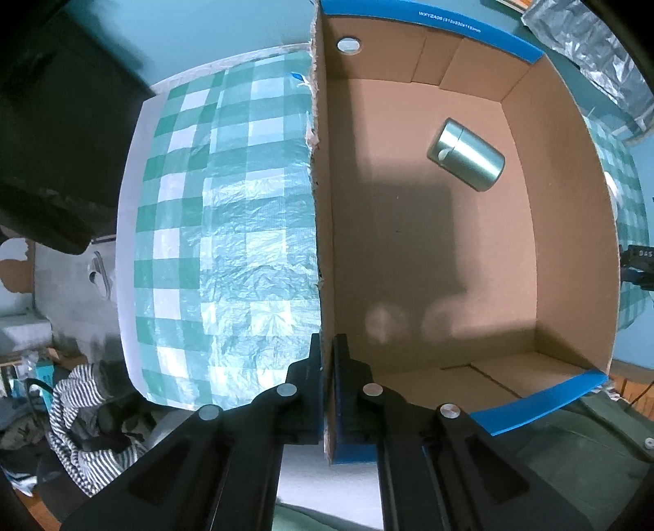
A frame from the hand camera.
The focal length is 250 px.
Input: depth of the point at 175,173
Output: In this image, the depth of the point at 175,173 is roughly 20.9 cm.
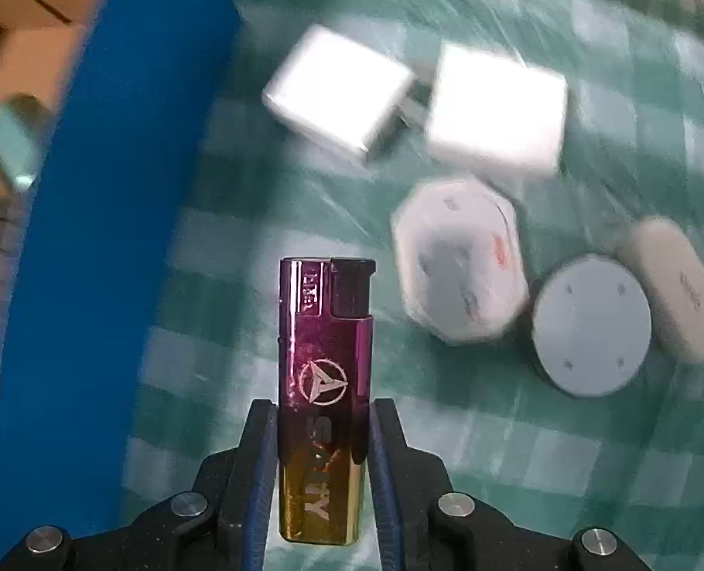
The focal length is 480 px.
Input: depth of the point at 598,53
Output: In this image, the depth of the point at 598,53 is roughly 20.7 cm.
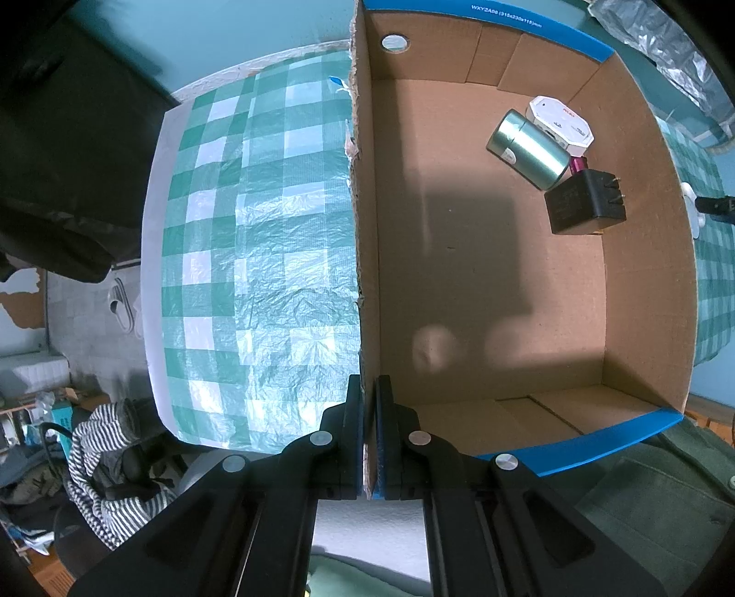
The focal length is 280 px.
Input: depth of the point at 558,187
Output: In this image, the depth of the point at 558,187 is roughly 16.6 cm.
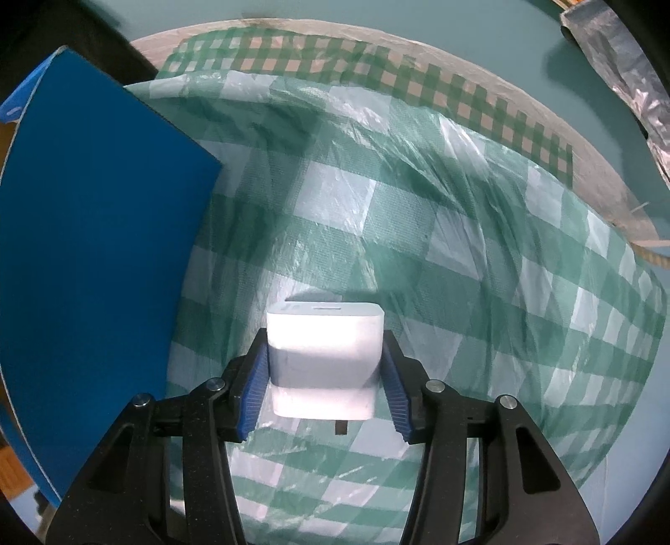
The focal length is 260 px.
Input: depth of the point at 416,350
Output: In this image, the depth of the point at 416,350 is roughly 12.3 cm.
